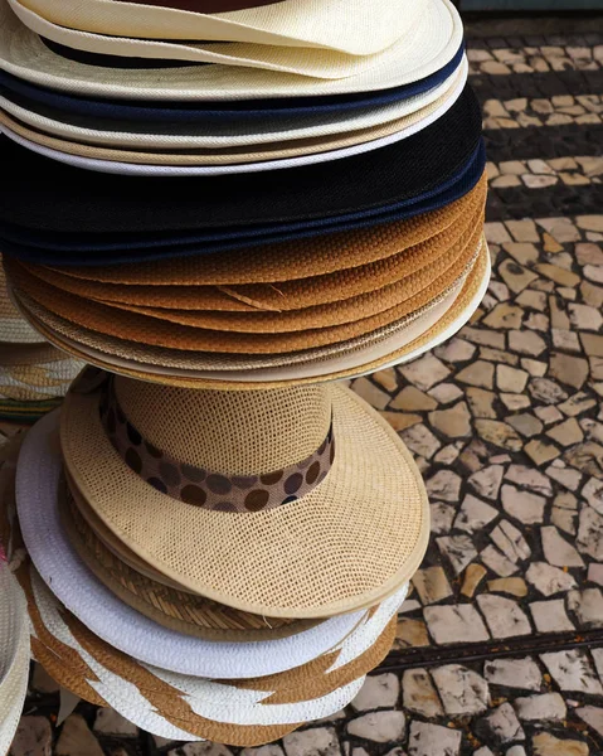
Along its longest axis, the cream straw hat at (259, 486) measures 0.34 meters.
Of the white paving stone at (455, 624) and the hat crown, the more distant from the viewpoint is the white paving stone.
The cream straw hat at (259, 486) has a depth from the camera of 1.32 meters.
